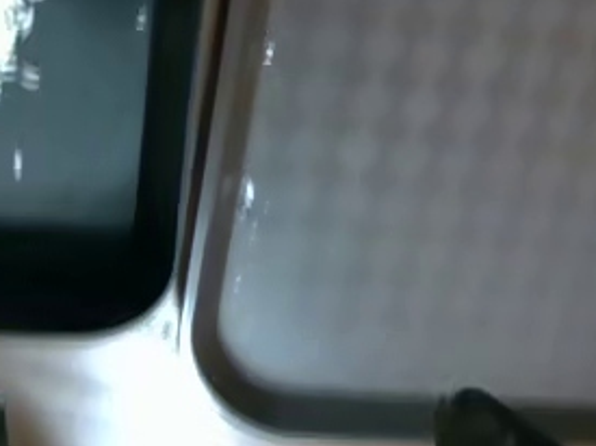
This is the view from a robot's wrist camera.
Prompt: Depth to the point at 441,377, please. Use centimetres. Leave out the unit.
Response: 28.0

Prompt: Give me the depth of the point at 571,265. Use centimetres. Leave out the unit.
Response: 27.4

Prompt: Where along the depth axis is the point at 124,31, counting from the camera, in centimetres? Leave out the unit.
Response: 20.2

